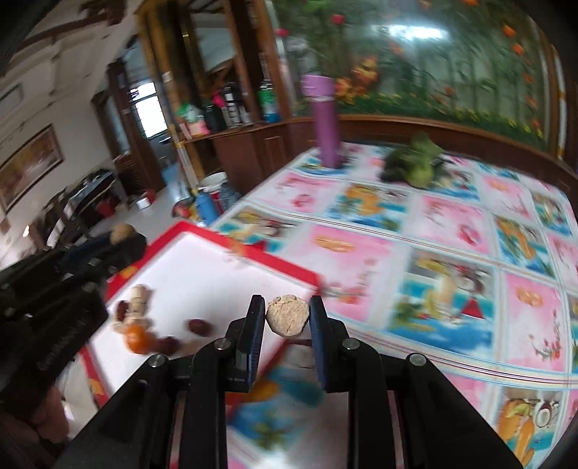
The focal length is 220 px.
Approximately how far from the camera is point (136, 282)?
0.29 metres

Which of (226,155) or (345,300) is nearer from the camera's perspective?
(345,300)

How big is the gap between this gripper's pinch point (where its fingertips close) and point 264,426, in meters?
0.12

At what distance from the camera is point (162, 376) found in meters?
0.06

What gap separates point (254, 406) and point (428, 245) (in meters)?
0.27

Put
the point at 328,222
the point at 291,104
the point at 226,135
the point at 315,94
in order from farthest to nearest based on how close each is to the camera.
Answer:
the point at 226,135 → the point at 291,104 → the point at 315,94 → the point at 328,222

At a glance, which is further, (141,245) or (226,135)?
(226,135)

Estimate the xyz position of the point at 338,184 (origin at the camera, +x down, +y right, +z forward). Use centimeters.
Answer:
(-11.7, 10.3, 41.9)

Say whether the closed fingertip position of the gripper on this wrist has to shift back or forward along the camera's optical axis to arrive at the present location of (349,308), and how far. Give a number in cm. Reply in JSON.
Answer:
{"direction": "forward", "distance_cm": 8.5}

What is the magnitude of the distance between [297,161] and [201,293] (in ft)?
1.30

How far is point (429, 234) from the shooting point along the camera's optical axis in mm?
264

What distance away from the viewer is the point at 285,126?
1341mm

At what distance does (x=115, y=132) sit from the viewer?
2858mm

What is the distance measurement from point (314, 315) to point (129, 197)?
420.3cm

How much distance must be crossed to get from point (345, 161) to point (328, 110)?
140 mm

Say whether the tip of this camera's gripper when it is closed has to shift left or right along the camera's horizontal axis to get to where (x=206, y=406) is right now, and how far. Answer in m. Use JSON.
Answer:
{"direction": "left", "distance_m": 0.024}

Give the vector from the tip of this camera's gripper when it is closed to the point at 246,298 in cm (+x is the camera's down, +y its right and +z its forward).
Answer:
(2.5, -4.6, 11.5)

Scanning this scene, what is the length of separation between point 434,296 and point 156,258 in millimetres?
391

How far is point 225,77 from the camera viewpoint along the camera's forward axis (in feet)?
4.93

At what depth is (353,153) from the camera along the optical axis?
1.764ft

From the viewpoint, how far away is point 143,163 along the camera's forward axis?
9.228 ft

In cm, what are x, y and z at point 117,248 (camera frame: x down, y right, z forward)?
(0.3, -10.0, 10.5)

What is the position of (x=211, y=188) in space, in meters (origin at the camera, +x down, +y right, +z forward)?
(-0.457, -0.616, 1.729)

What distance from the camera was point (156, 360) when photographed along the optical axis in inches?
2.53

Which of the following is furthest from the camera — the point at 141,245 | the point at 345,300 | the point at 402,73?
the point at 402,73

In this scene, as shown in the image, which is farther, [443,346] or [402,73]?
[402,73]

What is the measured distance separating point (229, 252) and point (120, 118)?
371.9cm
